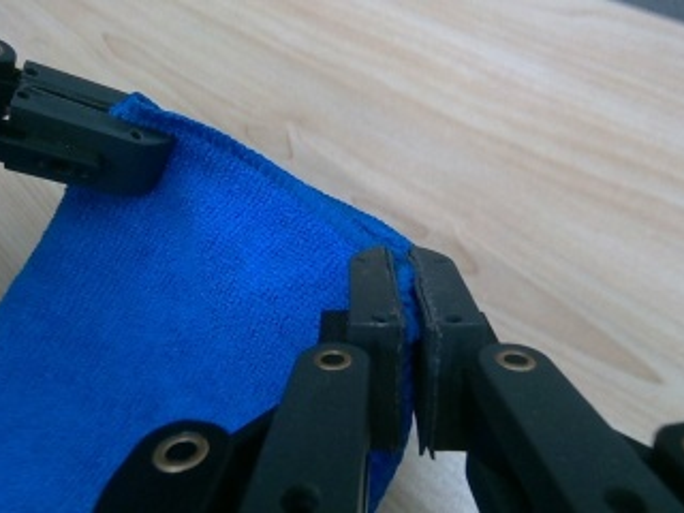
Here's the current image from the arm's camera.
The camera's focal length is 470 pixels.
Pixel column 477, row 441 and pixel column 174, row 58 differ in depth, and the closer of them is pixel column 477, row 441.
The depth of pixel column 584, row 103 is 8.5 inches.
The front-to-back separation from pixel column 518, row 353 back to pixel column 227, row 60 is 7.2 inches.
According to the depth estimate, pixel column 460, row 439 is 3.1 inches from the camera.
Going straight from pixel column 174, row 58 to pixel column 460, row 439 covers 10.1 inches.
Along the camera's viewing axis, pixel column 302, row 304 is 4.6 inches out.
